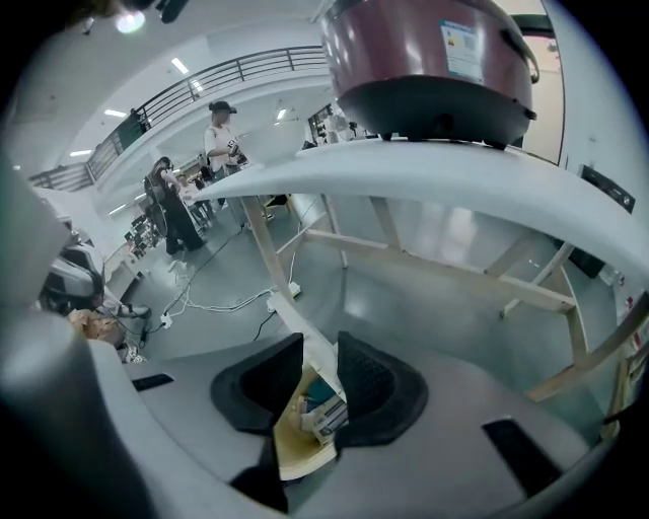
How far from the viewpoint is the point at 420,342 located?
0.588 m

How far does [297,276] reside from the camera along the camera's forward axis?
108.8 cm

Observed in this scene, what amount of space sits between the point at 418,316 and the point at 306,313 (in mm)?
603

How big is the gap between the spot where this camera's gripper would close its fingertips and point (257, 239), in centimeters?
42.9

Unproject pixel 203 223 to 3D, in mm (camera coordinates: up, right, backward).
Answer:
(803, -2834, -3040)

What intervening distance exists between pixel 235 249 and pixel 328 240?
1.503 meters

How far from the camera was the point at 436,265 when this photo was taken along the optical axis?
0.367m

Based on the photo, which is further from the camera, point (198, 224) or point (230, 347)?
point (198, 224)

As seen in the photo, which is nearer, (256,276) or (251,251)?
(256,276)

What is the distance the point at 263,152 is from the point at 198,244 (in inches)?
108.18

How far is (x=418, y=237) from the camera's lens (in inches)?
44.59

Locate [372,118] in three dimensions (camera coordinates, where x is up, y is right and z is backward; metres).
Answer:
(0.197, 0.070, -0.167)

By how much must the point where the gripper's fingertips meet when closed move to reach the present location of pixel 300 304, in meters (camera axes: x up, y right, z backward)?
(-0.234, -0.130, -0.795)

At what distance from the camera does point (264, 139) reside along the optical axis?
0.492 ft

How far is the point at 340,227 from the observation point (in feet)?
4.853

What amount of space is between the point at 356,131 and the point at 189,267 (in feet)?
14.756

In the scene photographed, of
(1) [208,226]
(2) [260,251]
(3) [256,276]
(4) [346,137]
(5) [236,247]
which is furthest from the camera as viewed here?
(4) [346,137]

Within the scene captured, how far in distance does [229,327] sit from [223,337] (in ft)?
0.234

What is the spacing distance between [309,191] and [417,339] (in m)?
0.801

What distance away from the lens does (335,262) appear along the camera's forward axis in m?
1.114

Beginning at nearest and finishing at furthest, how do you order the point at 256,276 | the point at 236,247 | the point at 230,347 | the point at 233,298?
the point at 230,347
the point at 233,298
the point at 256,276
the point at 236,247

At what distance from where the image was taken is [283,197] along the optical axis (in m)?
1.637

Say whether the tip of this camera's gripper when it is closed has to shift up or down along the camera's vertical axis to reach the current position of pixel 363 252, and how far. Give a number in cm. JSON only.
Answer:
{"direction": "up", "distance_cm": 6.8}

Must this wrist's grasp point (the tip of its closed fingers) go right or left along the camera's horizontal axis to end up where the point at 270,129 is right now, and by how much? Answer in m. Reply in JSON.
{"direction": "left", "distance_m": 0.055}

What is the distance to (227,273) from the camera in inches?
52.68

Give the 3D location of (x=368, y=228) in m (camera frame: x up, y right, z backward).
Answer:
(0.265, 0.415, -1.358)
